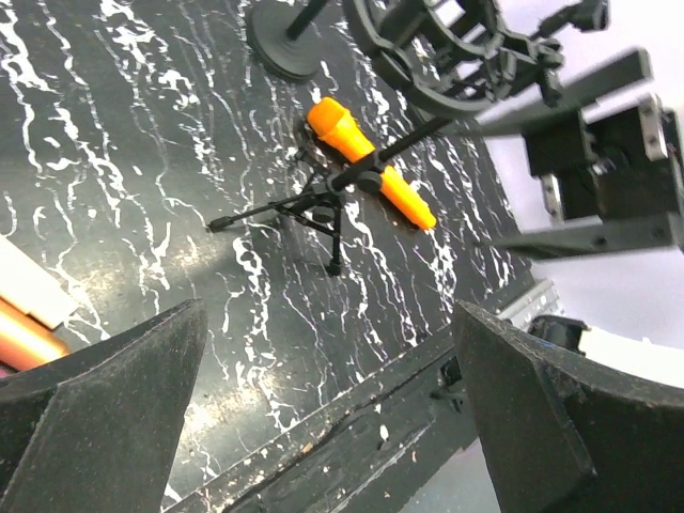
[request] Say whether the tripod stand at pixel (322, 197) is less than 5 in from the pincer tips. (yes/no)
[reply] No.
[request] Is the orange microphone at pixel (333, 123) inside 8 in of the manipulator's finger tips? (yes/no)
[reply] No.
